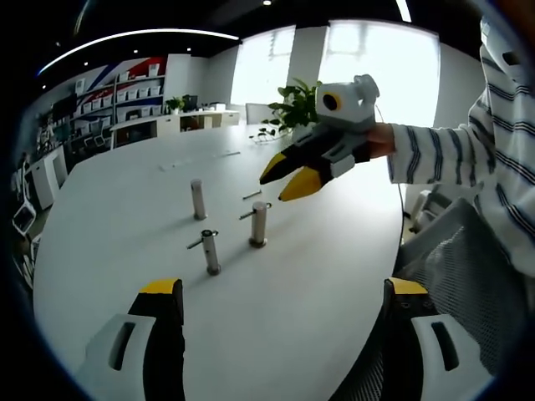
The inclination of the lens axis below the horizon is 31°.
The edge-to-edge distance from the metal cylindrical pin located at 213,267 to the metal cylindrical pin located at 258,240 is 6 cm.
